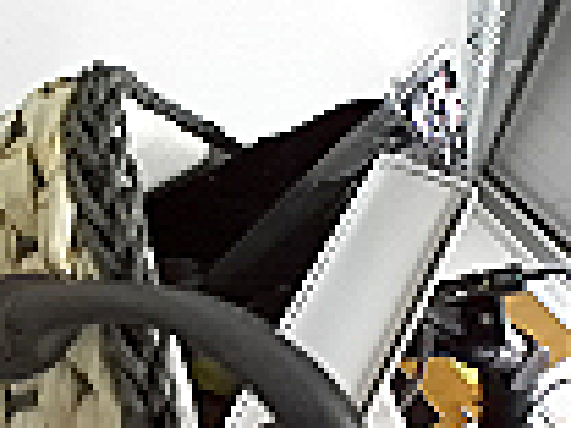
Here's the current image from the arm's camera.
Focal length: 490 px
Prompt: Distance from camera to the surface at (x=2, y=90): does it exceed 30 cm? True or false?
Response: true

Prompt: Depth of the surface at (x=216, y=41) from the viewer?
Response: 82.1 cm

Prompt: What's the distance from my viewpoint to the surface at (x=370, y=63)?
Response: 125.5 cm

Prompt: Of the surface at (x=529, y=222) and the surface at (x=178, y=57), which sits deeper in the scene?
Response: the surface at (x=529, y=222)

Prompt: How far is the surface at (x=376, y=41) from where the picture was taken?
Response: 118.7 cm

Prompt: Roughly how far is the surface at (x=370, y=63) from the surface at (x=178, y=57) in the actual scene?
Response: 59.7 cm

